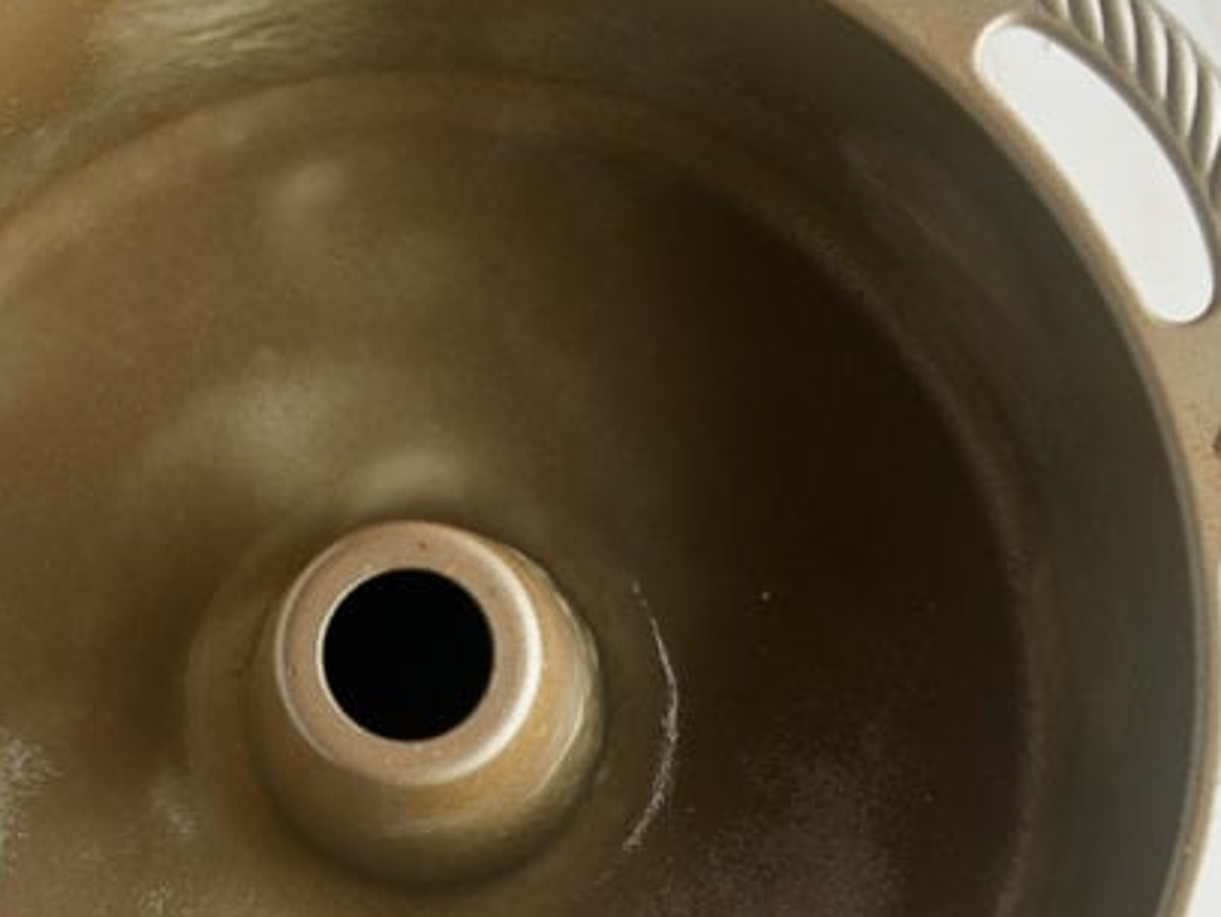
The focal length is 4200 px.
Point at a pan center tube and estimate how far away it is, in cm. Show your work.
Pixel: (425, 702)
Edge pixels: (353, 533), (497, 870)
Span in pixels = √((497 - 353)² + (870 - 533)²) = 366 px
Real span ≈ 5.6 cm
Distance = focal length · real span / span in pixels = 4200 · 5.6 / 366 = 64.3 cm
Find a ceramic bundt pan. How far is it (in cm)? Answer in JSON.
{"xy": [437, 641], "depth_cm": 64.8}
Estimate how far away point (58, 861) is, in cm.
65.2
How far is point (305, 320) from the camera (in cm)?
65.3
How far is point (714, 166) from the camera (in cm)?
64.6
